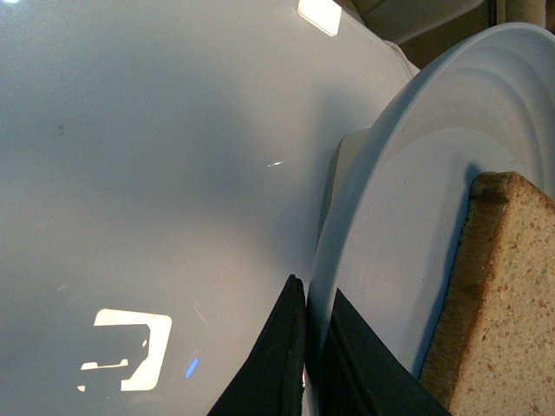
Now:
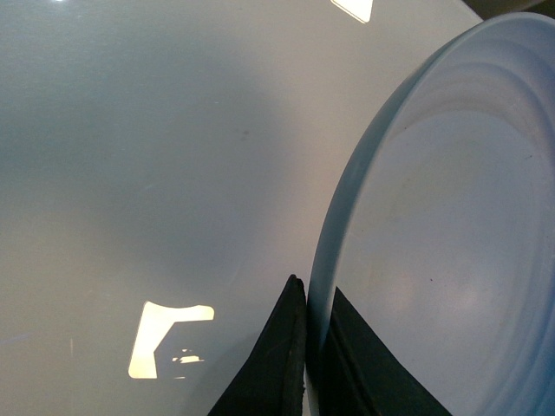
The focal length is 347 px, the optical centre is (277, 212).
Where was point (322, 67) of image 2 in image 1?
[145, 58]
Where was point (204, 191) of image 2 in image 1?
out of view
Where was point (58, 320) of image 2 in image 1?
out of view
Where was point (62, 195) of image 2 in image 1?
out of view
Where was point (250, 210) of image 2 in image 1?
[41, 198]
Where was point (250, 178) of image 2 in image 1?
[42, 167]
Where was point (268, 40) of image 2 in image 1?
[74, 28]
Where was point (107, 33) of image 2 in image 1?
out of view
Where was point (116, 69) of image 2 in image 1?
out of view
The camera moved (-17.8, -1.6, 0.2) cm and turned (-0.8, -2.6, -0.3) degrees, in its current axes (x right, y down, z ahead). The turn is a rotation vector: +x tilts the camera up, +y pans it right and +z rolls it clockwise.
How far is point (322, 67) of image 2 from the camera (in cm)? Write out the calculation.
Match in image 1: (145, 58)
Lens distortion: small
Without the rotation = (145, 58) rotated by (0.8, 2.6, 0.3) degrees = (163, 54)
Shift in x = 163 - 322 = -159 px
Pixels from centre = 163 - 277 = -114 px
Depth = (focal length · move right - pixels from centre · move ahead) / shift = (347 · (-17.8) - (-114) · 0.2) / (-159) = (-6176.6 - (-22.8)) / (-159) = -6153.8 / (-159) = 38.7 cm
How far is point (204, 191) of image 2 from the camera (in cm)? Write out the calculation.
Match in image 1: out of view, so can't triangulate
Depth ≈ 30.0 cm
